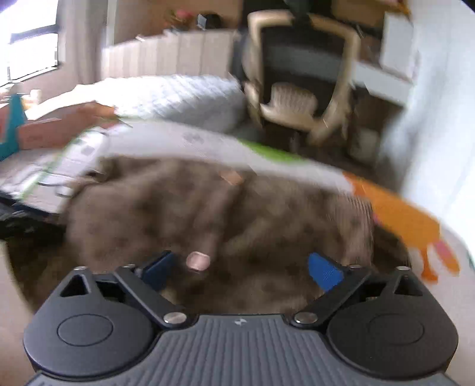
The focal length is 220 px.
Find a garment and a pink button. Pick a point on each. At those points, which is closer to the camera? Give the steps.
Garment: pixel (208, 214), depth ≈ 16.5 cm
Pink button: pixel (198, 260), depth ≈ 14.4 cm
Depths: 14.4 < 16.5
Answer: pink button
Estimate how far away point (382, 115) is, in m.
1.354
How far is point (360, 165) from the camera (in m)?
1.501
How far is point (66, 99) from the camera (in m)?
0.892
